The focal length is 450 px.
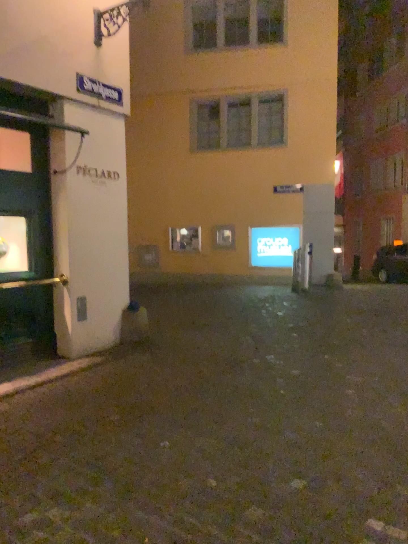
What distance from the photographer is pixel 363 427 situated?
333 cm

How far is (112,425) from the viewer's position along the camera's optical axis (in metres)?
3.52

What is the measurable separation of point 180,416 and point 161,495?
110 cm

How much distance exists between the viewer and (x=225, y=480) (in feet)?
8.81

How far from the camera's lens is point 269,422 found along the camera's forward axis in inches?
136

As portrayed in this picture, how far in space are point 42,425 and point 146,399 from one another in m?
0.90

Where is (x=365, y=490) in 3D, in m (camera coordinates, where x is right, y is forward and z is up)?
(0.91, 2.54, -1.26)

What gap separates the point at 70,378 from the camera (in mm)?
4590

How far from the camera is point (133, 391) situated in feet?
14.0

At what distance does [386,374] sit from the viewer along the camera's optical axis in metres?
4.49

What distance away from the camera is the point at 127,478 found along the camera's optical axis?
2752 mm

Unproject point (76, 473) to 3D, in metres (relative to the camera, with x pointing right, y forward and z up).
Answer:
(-0.79, 2.83, -1.30)

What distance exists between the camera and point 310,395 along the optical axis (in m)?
4.01

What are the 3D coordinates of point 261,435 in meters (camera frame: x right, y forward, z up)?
(0.42, 3.26, -1.22)
